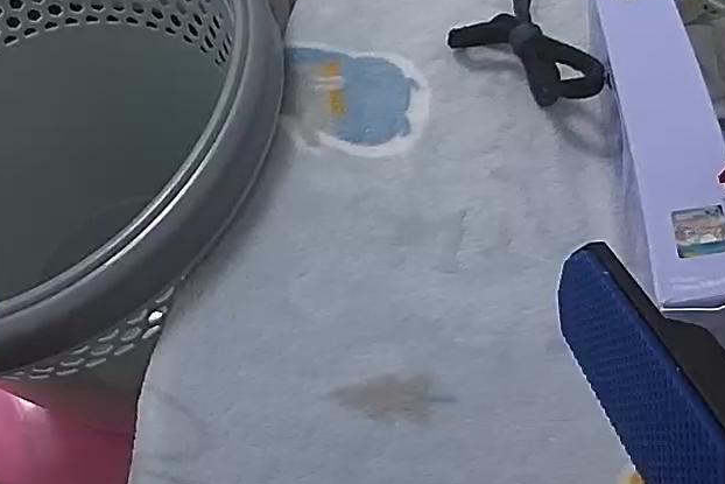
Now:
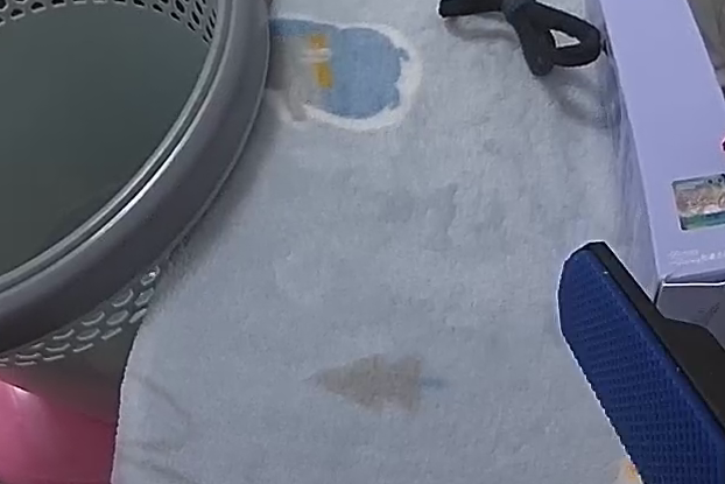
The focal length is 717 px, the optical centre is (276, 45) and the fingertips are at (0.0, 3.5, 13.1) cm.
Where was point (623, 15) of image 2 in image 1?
[626, 49]
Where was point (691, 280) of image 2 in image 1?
[688, 306]
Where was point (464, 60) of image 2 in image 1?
[473, 89]
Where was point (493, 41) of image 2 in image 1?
[501, 72]
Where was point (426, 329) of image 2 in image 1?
[436, 346]
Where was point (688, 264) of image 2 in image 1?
[686, 290]
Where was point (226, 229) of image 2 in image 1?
[243, 249]
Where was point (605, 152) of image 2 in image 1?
[608, 180]
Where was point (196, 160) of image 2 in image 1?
[214, 183]
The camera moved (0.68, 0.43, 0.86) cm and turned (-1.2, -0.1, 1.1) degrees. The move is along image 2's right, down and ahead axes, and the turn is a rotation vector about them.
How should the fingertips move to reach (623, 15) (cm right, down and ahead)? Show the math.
In image 1: (626, 49)
Lens distortion: too large to triangulate
Estimated depth ≈ 21.9 cm
Right of the camera ≈ 11.6 cm
Down from the camera ≈ -1.0 cm
Offset = (right, down, depth) - fingertips = (11.6, -1.0, 21.9) - (0.0, 3.5, 13.1) = (11.6, -4.5, 8.8) cm
If I closed now, would that point be between the fingertips? no
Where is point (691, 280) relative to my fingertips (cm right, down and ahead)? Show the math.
In image 1: (688, 306)
Lens distortion: too large to triangulate
Estimated depth ≈ 14.6 cm
Right of the camera ≈ 10.1 cm
Down from the camera ≈ 5.7 cm
Offset = (right, down, depth) - fingertips = (10.1, 5.7, 14.6) - (0.0, 3.5, 13.1) = (10.1, 2.2, 1.5) cm
If I closed now, would that point be between the fingertips? no
